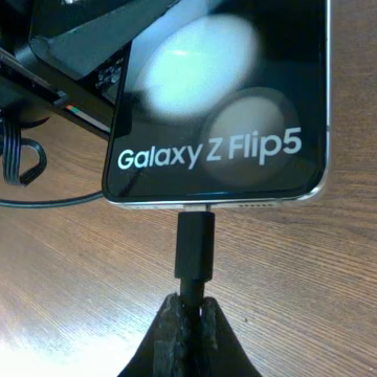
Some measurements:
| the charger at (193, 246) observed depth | 9.0 cm |
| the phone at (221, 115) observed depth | 10.0 cm |
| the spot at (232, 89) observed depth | 10.0 cm |
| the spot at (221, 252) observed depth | 25.9 cm |
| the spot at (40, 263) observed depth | 44.5 cm |
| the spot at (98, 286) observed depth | 34.9 cm |
